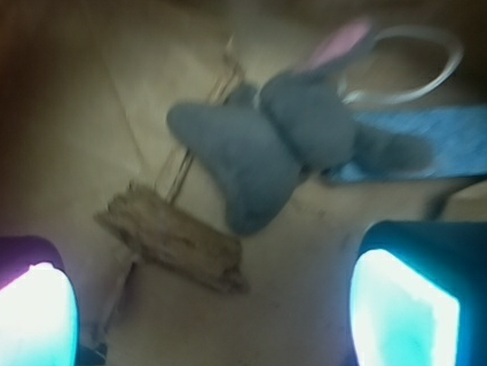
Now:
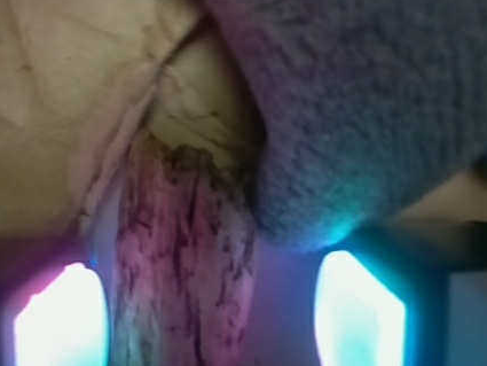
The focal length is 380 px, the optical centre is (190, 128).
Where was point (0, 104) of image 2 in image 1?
[132, 166]
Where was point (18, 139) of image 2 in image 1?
[140, 178]
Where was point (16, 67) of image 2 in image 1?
[136, 151]
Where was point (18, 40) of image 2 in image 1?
[136, 141]
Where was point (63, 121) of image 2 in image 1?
[156, 168]
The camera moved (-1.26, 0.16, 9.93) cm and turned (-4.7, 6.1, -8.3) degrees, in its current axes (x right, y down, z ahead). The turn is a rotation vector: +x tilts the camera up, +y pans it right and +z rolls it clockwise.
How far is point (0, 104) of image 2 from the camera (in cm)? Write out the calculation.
In image 1: (132, 166)
Lens distortion: small
Without the rotation = (132, 166) rotated by (4.7, -6.1, 8.3) degrees = (87, 123)
Disparity in x = 87 - 0 = 87 px
Pixels from centre = 87 - 190 = -103 px
Depth = (focal length * move right - pixels from centre * move ahead) / disparity = (380 * (-1.26) - (-103) * 9.93) / 87 = (-478.8 - (-1022.79)) / 87 = 543.99 / 87 = 6.3 cm
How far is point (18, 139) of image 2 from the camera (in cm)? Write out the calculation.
In image 1: (140, 178)
Lens distortion: small
Without the rotation = (140, 178) rotated by (4.7, -6.1, 8.3) degrees = (94, 137)
Disparity in x = 94 - 18 = 76 px
Pixels from centre = 94 - 190 = -96 px
Depth = (focal length * move right - pixels from centre * move ahead) / disparity = (380 * (-1.26) - (-96) * 9.93) / 76 = (-478.8 - (-953.28)) / 76 = 474.48 / 76 = 6.2 cm
